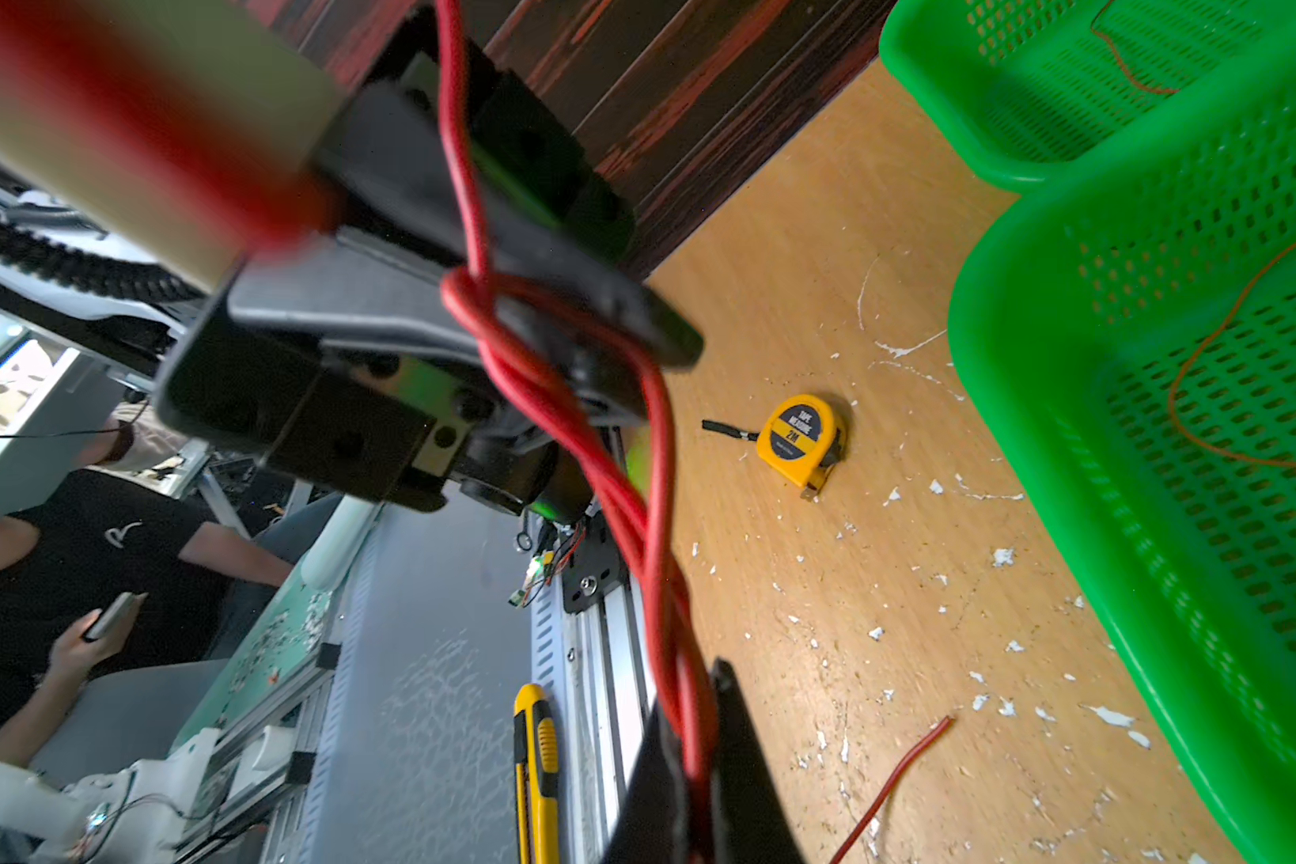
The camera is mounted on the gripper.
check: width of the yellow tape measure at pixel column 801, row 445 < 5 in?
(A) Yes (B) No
(A) Yes
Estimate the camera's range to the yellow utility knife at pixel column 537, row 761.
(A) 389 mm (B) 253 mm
(A) 389 mm
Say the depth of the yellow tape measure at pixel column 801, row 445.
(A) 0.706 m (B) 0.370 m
(B) 0.370 m
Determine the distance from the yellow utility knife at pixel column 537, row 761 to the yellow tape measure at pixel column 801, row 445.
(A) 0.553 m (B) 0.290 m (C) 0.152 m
(B) 0.290 m
